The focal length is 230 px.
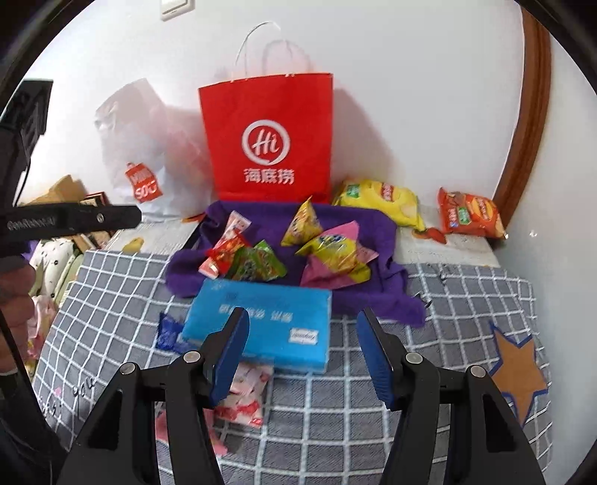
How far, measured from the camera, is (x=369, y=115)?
396mm

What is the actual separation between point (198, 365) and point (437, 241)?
18.31 inches

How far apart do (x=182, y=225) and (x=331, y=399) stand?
43.1cm

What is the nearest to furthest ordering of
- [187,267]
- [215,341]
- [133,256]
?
1. [215,341]
2. [187,267]
3. [133,256]

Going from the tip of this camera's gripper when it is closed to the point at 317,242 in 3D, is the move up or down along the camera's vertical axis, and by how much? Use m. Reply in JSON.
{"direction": "up", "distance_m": 0.051}

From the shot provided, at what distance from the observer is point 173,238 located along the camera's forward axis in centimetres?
41.4

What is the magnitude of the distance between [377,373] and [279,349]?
0.144 m

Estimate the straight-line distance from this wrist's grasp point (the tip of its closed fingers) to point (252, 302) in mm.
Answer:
123

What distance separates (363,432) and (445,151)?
54.7cm

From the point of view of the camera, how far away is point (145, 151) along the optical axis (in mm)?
324

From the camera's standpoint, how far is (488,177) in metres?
0.424

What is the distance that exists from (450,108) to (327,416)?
58.0 cm

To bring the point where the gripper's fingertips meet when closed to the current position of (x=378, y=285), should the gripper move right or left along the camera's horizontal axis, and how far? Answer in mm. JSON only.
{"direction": "right", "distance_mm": 106}

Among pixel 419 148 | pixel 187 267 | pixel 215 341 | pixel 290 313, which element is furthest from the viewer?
pixel 419 148

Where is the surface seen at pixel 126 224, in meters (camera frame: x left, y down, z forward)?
(0.131, -0.022, 0.132)

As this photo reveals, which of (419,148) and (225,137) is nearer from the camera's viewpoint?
(225,137)

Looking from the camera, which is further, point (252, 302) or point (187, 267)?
point (187, 267)

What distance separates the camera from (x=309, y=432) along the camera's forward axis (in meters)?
0.184

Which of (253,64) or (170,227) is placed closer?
(253,64)

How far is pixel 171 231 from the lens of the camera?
0.432m

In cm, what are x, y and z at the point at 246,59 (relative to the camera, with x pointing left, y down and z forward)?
(11.5, -38.8, 32.7)

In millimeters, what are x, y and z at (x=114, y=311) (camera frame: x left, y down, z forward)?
(315, 97, 277)

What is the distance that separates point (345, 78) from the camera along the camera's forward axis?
13.68 inches

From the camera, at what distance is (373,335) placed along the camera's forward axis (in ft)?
0.294

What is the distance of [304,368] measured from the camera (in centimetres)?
21.2

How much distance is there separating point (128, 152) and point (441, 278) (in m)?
0.613

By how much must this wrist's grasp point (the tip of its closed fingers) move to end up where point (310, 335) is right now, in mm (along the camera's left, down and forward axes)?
(-5, 44, 84)
